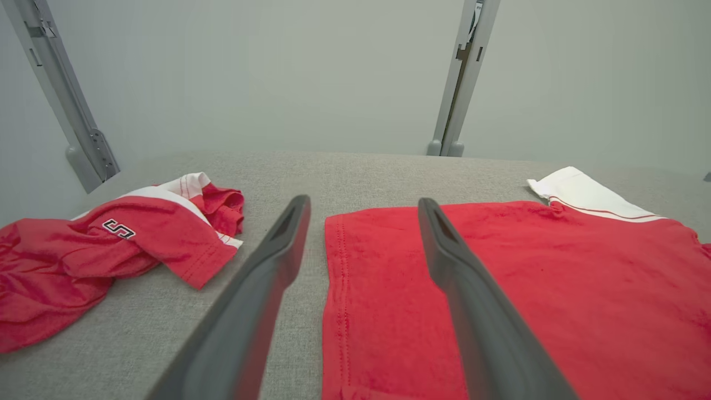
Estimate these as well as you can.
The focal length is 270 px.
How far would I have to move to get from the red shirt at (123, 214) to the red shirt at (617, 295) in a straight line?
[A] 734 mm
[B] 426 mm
B
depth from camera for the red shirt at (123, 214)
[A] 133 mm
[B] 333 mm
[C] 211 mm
C
